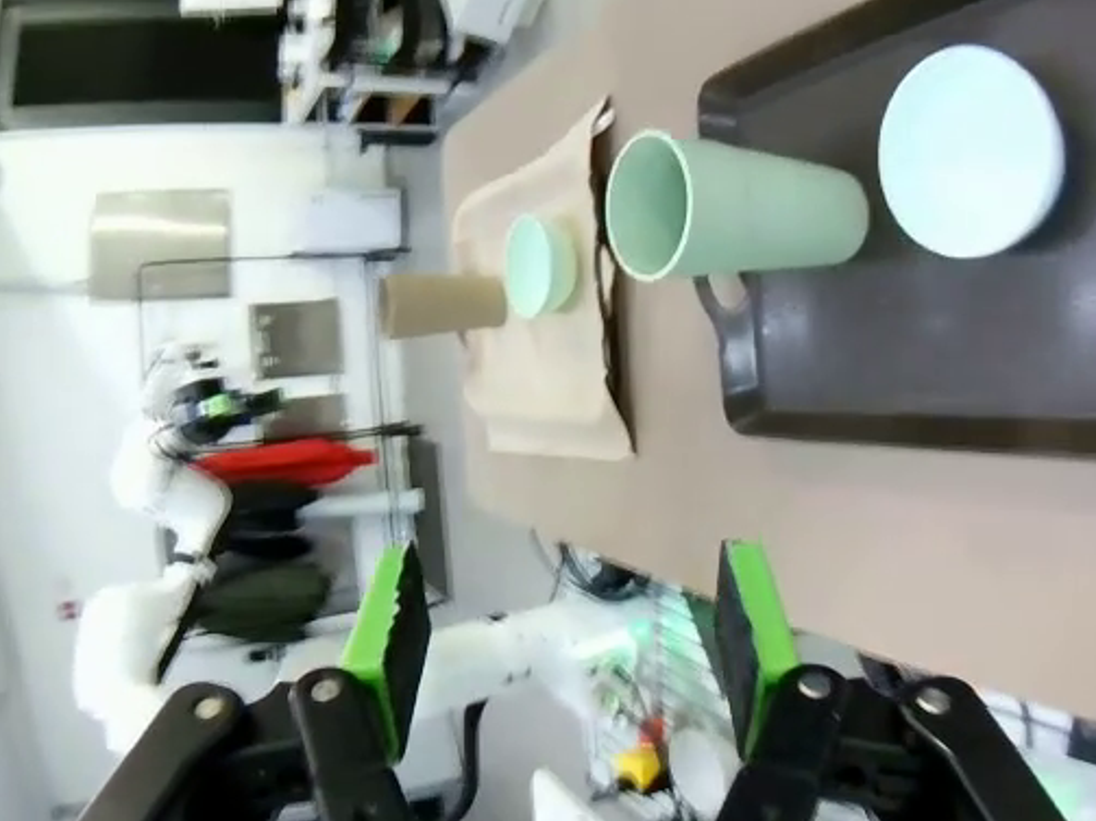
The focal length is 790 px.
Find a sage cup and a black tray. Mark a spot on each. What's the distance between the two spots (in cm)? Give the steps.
Sage cup: pixel (759, 216), depth ≈ 43.7 cm
Black tray: pixel (1029, 351), depth ≈ 39.6 cm
Offset in the image plane ≈ 17.1 cm
Depth offset = 43.7 − 39.6 = 4.1 cm
Distance = √(offset in the image plane² + depth offset²) = √(17.1² + 4.1²) = 17.6 cm
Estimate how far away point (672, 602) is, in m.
0.994
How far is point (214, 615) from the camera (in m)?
3.820
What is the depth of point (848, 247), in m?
0.496
